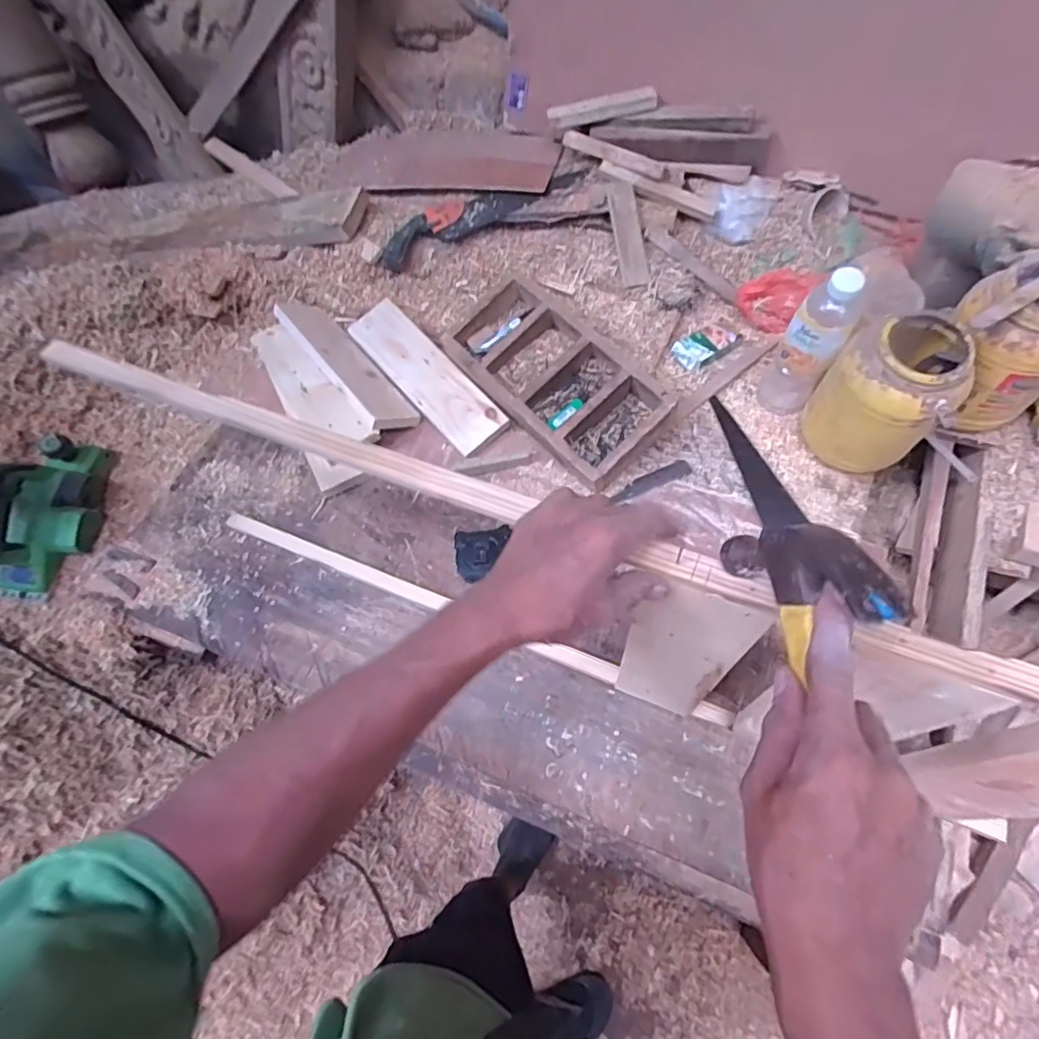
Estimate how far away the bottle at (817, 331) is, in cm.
80.1
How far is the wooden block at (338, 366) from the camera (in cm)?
100.2
